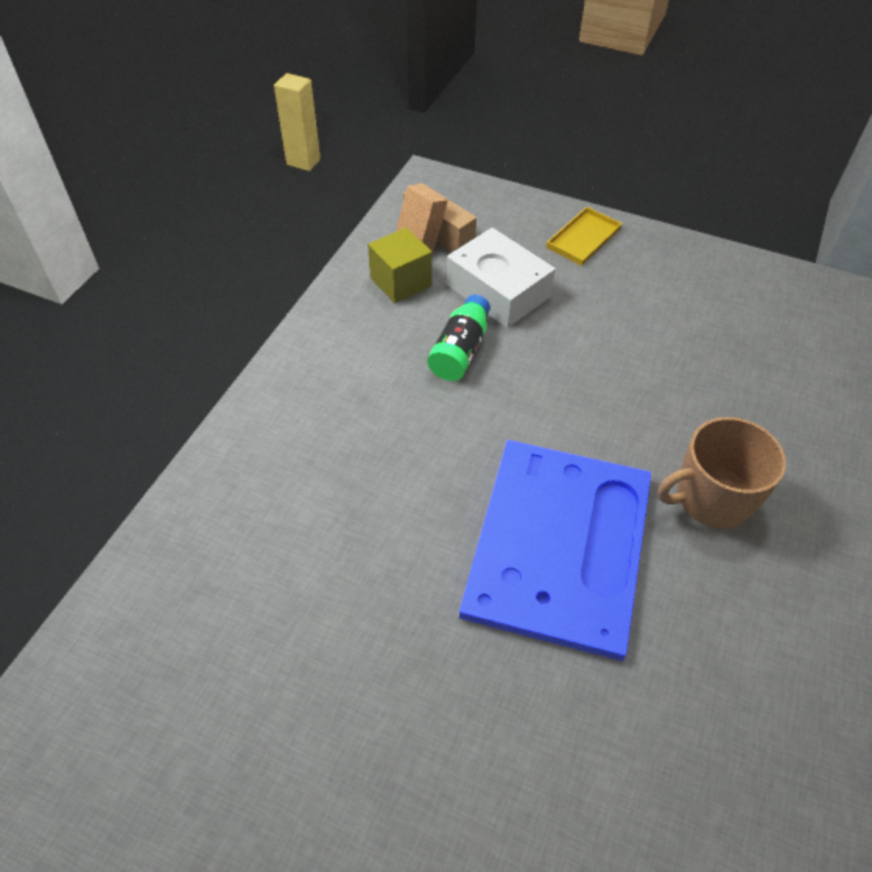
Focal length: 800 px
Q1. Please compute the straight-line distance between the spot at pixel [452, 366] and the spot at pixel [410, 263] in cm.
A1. 14.8cm

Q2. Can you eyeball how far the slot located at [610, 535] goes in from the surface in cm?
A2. 0.9cm

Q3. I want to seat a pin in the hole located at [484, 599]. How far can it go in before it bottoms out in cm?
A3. 0.5cm

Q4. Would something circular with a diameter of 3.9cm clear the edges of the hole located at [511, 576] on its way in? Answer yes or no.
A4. no

